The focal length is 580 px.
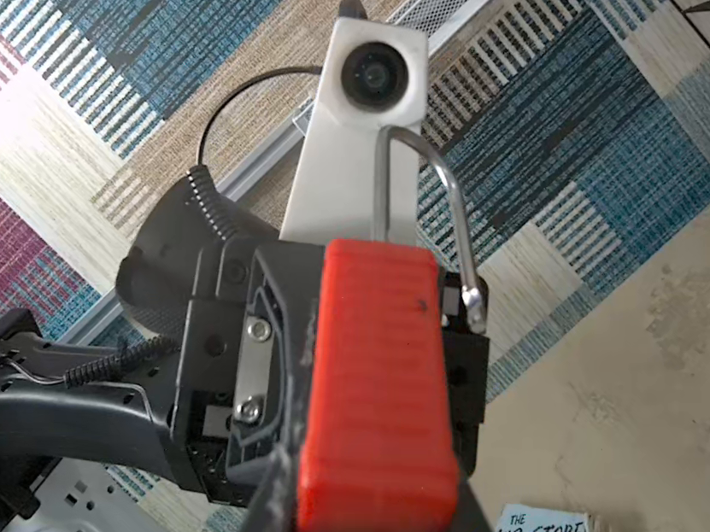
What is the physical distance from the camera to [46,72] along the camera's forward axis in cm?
66.7

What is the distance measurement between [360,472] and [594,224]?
2.396ft

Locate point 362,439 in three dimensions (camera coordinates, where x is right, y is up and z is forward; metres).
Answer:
(0.001, -0.021, 0.080)

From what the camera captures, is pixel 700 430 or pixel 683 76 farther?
pixel 683 76

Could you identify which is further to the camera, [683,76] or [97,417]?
[683,76]

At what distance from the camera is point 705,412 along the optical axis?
0.493 m

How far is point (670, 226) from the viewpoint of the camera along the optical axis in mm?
736

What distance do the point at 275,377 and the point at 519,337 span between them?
65.6cm

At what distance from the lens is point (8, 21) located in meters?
0.648

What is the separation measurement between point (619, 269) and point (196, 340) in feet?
2.223

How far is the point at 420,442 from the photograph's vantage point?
81mm

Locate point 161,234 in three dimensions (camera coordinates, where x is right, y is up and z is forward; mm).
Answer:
(-88, 15, 266)

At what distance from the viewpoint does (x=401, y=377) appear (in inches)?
3.44

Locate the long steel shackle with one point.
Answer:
(465, 250)

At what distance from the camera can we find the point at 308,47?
0.662m

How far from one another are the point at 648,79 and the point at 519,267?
0.886 ft

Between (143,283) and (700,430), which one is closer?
(143,283)

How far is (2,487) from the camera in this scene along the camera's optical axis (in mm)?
422
